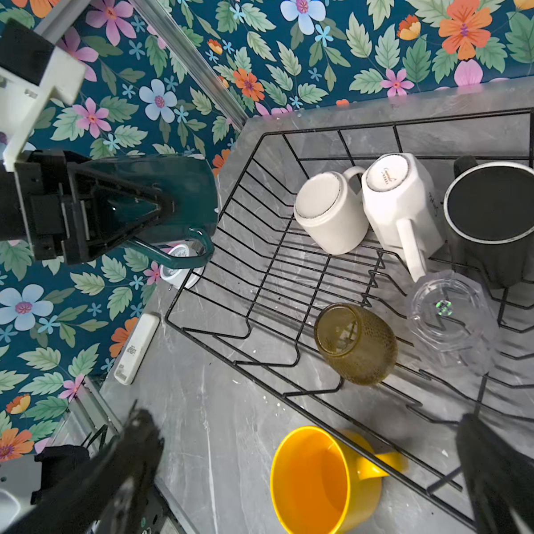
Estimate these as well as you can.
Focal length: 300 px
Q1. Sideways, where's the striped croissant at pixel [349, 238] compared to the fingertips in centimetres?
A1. Striped croissant not found.

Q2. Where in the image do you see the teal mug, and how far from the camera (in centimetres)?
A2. [181, 185], 26.9cm

